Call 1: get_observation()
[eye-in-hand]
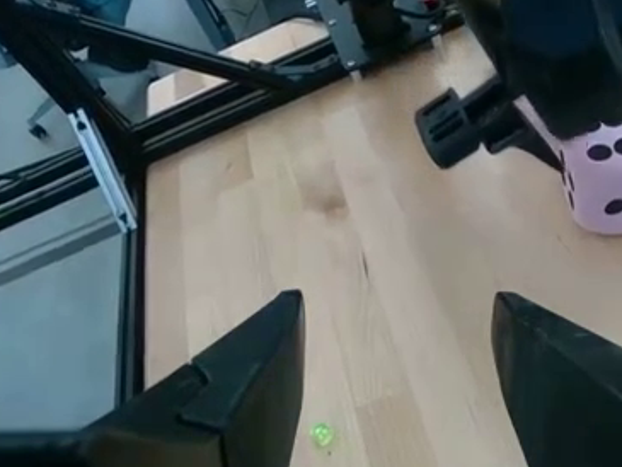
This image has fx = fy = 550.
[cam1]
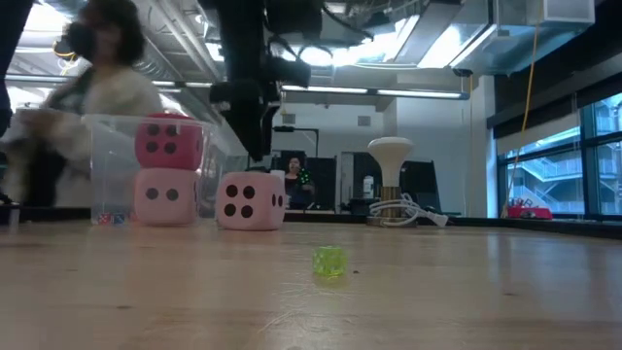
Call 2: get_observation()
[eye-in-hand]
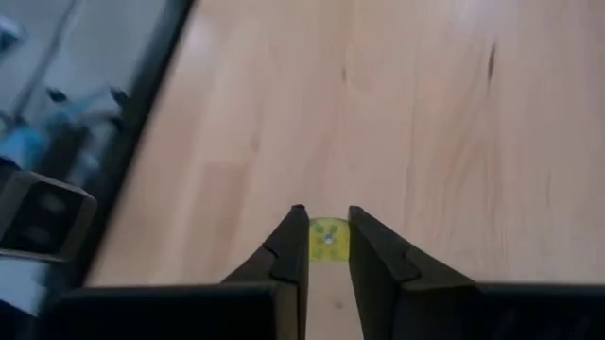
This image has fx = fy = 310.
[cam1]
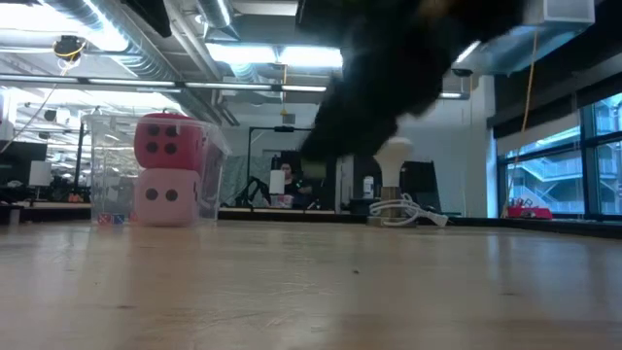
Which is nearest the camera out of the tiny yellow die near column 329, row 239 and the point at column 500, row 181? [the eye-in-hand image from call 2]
The tiny yellow die near column 329, row 239.
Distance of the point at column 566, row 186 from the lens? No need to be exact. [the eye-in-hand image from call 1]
About 0.44 metres.
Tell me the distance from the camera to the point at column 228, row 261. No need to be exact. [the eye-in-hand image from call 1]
About 0.58 metres.
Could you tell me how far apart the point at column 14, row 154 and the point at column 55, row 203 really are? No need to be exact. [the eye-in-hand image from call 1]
About 2.13 metres.
